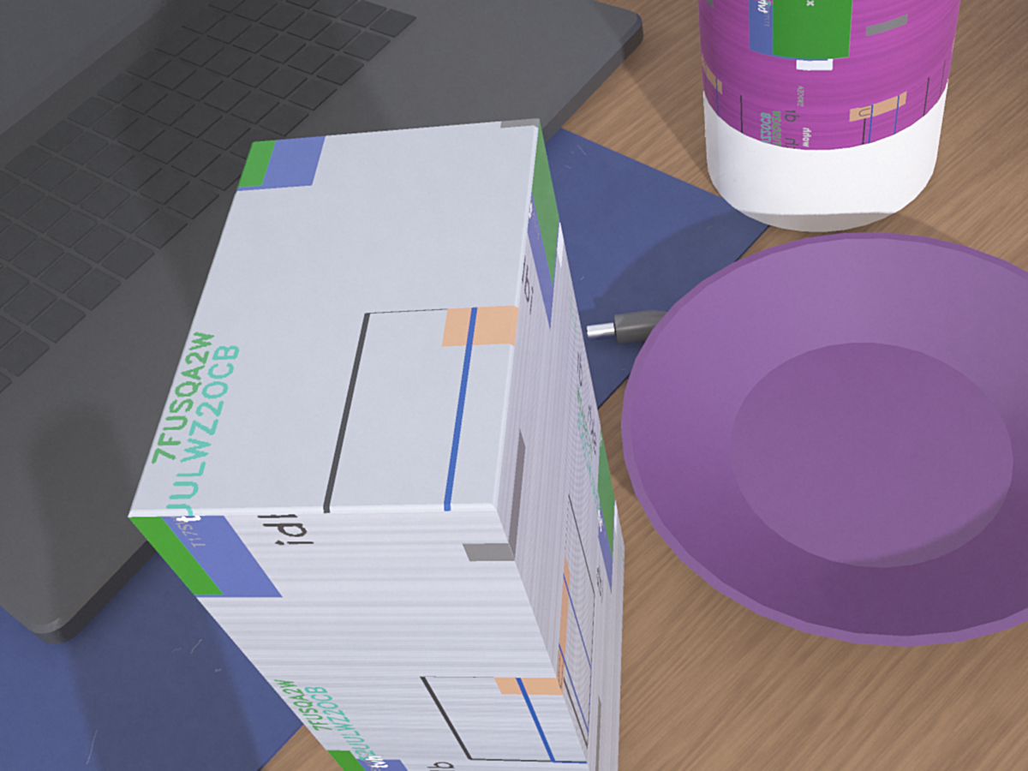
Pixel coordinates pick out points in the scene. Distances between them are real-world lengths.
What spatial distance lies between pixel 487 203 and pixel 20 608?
0.248m

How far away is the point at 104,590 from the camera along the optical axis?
376mm

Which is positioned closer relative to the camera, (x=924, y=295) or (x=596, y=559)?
(x=596, y=559)

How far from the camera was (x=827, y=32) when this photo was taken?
1.177 ft

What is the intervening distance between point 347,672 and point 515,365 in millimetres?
78

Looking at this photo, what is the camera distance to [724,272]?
39.5cm

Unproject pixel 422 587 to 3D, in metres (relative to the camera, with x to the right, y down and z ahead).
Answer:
(-0.016, 0.034, 0.194)

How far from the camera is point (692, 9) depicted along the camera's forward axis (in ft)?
1.727

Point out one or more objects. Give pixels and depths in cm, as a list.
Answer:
- plate (845, 437): 36.8 cm

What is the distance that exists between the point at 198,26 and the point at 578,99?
206mm

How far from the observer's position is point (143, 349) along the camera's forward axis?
0.435 m

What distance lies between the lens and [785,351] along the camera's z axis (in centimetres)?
39.2

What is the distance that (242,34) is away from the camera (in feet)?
1.820

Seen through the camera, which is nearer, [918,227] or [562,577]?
[562,577]

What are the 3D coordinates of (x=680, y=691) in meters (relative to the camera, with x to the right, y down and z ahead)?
(0.048, 0.089, 0.331)

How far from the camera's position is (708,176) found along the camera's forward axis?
458mm

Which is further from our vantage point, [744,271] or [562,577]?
[744,271]

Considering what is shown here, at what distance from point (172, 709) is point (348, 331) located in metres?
0.205
